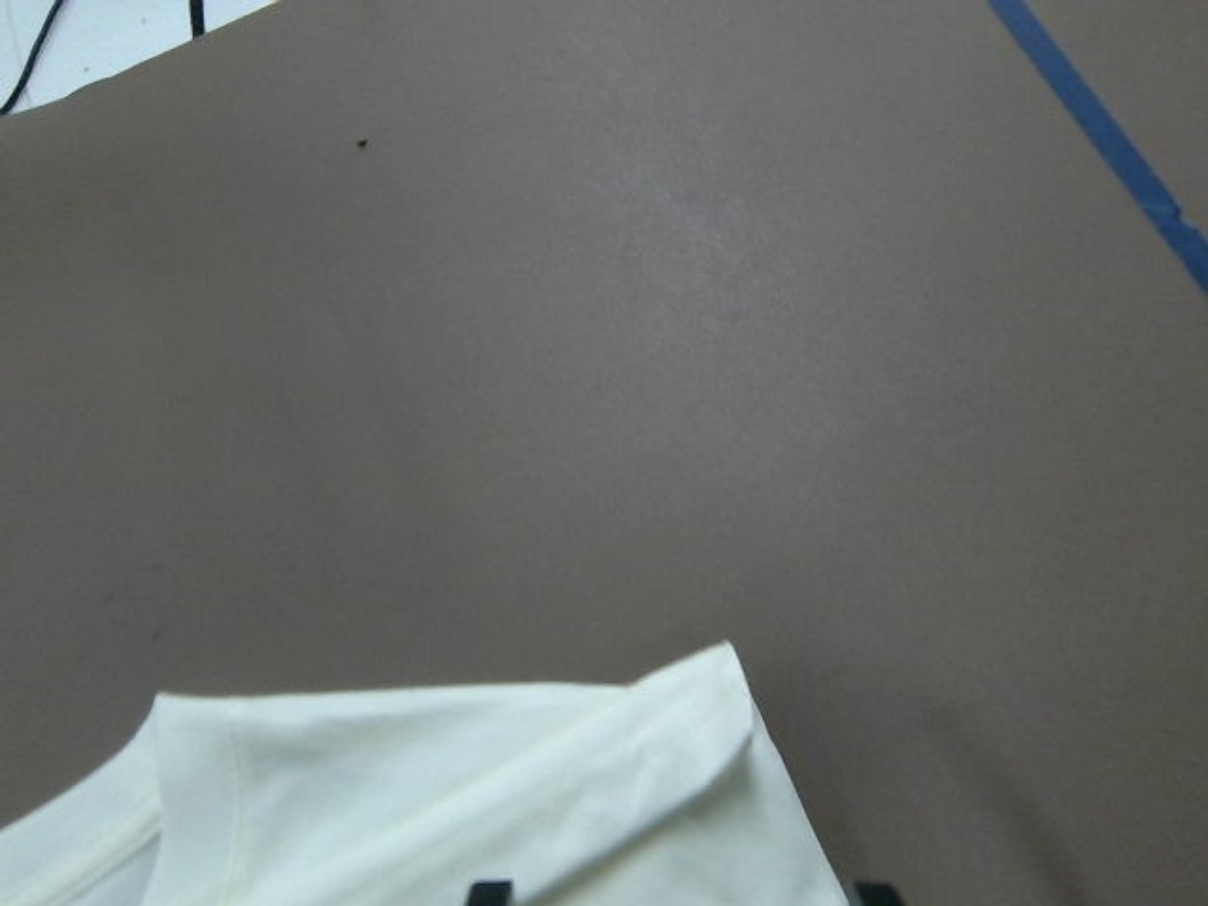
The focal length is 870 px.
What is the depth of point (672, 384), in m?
0.260
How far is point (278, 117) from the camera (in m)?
0.311
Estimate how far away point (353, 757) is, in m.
0.234
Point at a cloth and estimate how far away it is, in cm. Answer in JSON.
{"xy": [644, 791], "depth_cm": 21.6}
